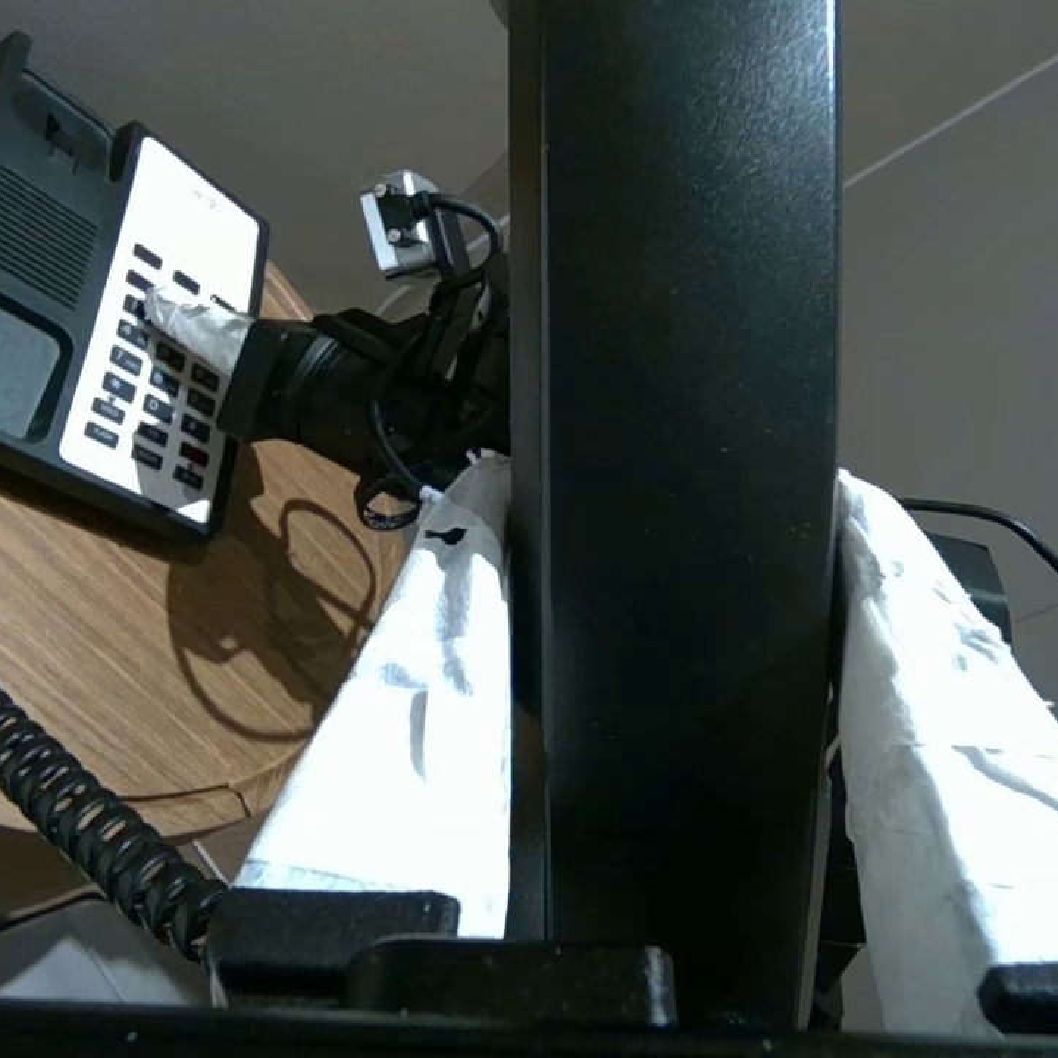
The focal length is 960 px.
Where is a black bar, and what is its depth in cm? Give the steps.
Position in the image: (675, 193)
Opposite edges: (515, 512), (832, 512)
Span in the image = 832 - 515 = 317 px
Real span ≈ 3.8 cm
Depth = focal length * real span / span in the image = 960 * 3.8 / 317 = 11.5 cm
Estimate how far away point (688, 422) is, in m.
0.112
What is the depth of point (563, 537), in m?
0.113
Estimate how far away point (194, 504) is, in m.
0.455
